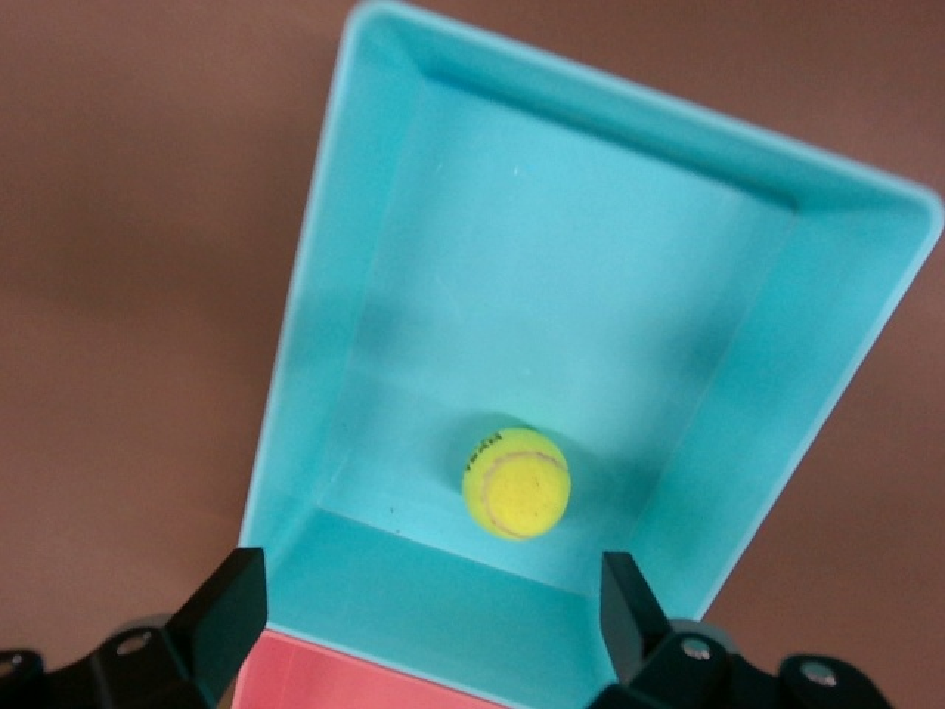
the blue bin at (318,296) in-plane gripper correction: Left: 7 centimeters / up: 8 centimeters.
fingertip approach distance the blue bin at (318,296): 13 centimeters.
